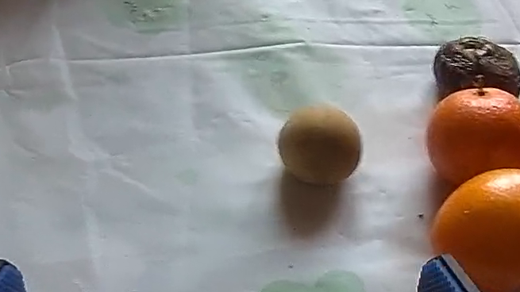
The physical width of the small tan-brown round fruit seen at [319, 145] comes out to 0.029 m.
The estimated depth of the small tan-brown round fruit seen at [319, 145] from the camera is 0.155 m.
